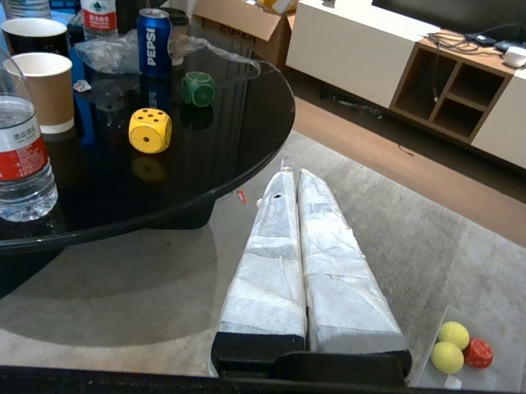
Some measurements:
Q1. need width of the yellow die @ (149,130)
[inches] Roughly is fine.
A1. 2 inches

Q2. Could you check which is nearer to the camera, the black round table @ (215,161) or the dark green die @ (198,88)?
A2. The black round table

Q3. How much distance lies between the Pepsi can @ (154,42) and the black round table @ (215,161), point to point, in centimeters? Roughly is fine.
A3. 31 centimeters

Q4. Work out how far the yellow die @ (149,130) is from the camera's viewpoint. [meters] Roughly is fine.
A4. 0.50 meters

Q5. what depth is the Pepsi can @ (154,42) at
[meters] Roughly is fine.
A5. 0.68 meters

